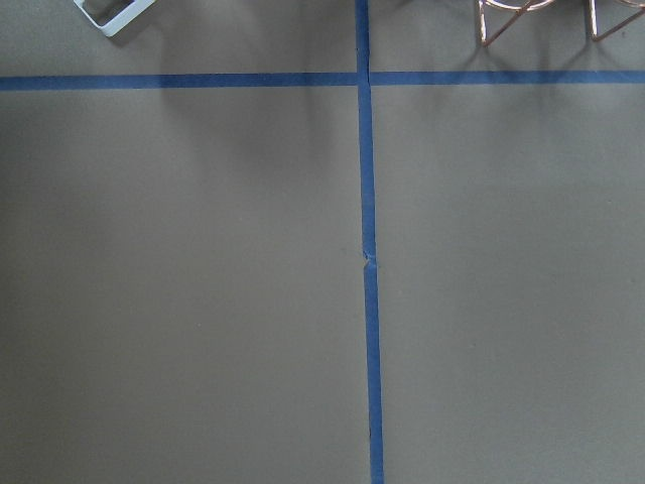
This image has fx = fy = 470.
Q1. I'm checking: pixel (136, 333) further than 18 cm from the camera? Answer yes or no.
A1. yes

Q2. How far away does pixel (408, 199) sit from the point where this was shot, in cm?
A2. Close to 35.4 cm.

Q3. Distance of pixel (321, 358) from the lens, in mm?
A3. Close to 353 mm.

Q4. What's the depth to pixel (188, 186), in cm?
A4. The depth is 34.3 cm.

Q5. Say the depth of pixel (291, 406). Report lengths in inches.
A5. Looks like 13.9 in.

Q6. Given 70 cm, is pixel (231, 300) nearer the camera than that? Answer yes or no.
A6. yes

